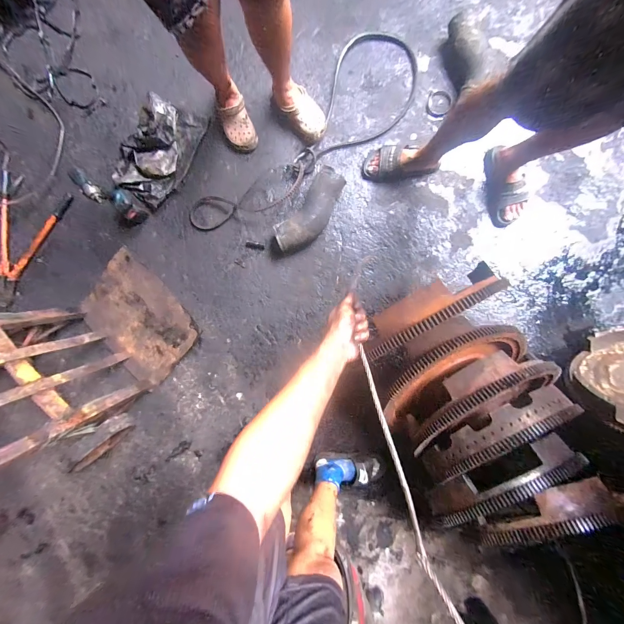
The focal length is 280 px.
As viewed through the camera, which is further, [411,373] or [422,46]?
[422,46]

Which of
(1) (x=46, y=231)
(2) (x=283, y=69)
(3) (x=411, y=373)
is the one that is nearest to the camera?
(3) (x=411, y=373)

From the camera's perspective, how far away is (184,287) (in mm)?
1274

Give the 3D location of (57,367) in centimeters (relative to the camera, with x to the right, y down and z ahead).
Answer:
(-119.2, 25.9, 130.6)

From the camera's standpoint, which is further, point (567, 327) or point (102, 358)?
point (102, 358)

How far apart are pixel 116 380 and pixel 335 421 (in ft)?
3.56

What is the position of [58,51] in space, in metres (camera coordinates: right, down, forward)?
(-1.151, -1.182, 1.266)

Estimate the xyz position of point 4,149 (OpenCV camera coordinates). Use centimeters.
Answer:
(-149.7, -79.1, 135.9)

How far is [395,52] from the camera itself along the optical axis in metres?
1.12

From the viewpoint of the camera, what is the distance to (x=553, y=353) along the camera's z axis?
108.7 centimetres

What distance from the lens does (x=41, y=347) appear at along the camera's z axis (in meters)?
1.01

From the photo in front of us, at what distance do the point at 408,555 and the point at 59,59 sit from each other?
260.0 centimetres

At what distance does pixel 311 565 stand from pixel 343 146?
4.467ft

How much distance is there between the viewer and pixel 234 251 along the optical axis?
121.1 centimetres

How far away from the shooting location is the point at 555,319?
3.595 ft

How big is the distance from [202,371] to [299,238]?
2.348 feet

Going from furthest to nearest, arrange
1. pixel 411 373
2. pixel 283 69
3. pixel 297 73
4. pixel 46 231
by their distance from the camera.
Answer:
1. pixel 46 231
2. pixel 297 73
3. pixel 283 69
4. pixel 411 373

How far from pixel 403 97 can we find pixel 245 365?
50.14 inches

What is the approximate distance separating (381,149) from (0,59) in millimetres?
1911

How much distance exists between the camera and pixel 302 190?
1.15 metres

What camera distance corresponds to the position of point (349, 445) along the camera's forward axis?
118.3 cm

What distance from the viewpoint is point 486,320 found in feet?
3.61

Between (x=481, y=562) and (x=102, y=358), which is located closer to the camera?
(x=481, y=562)
